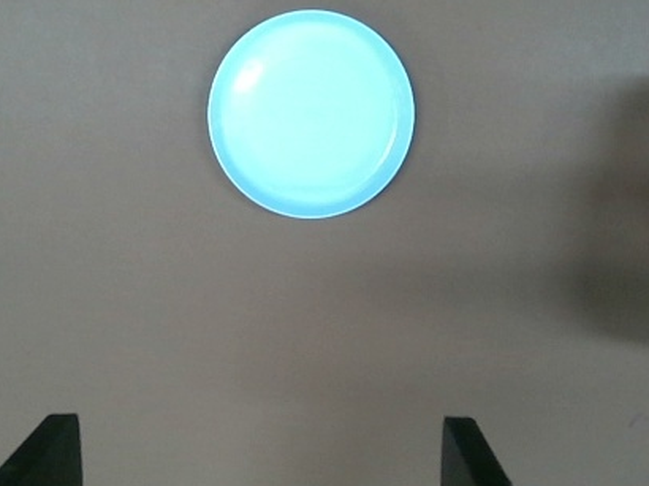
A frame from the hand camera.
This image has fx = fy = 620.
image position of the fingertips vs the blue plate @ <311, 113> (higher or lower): Lower.
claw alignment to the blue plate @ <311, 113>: Right by 2.0cm / up by 12.4cm.
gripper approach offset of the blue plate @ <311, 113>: 41.6cm.
